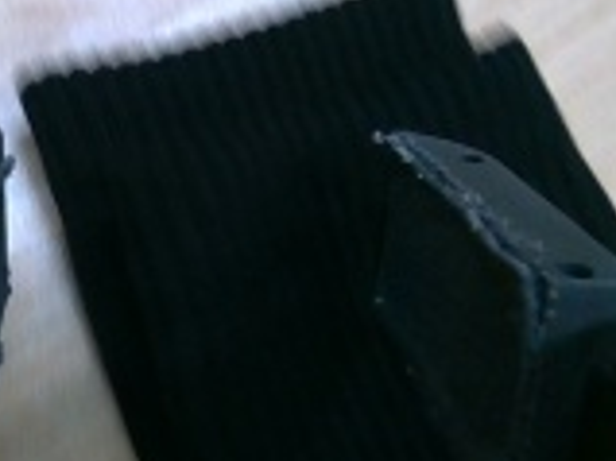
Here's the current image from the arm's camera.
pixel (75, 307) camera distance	11.4 cm
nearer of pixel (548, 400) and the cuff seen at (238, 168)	Pixel (548, 400)
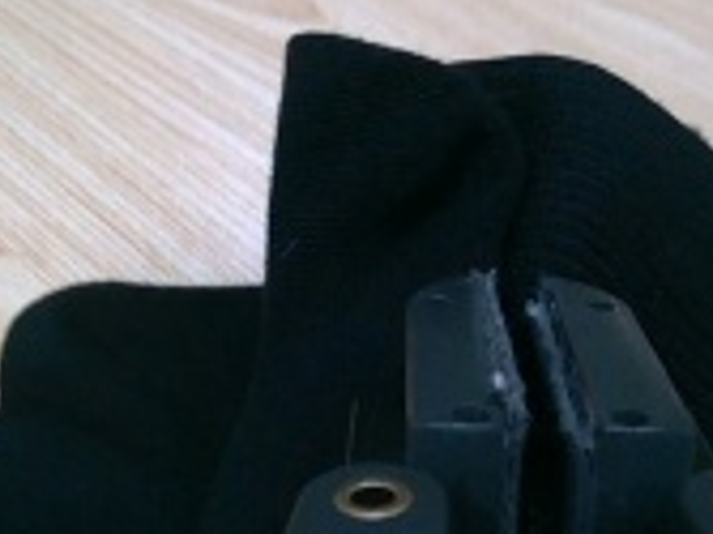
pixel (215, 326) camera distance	18.5 cm
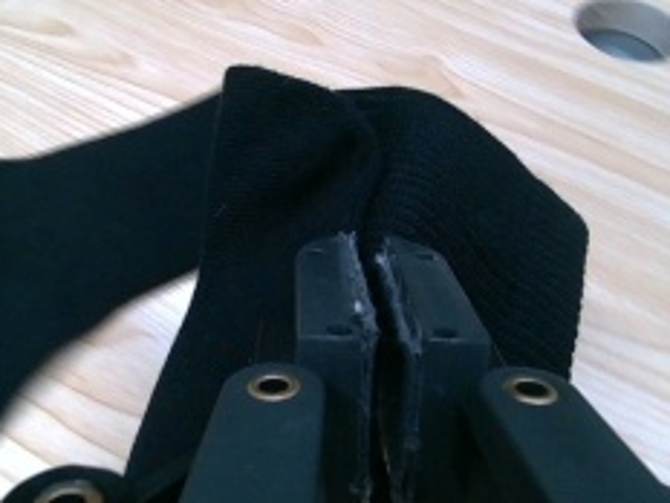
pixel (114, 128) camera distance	24.6 cm
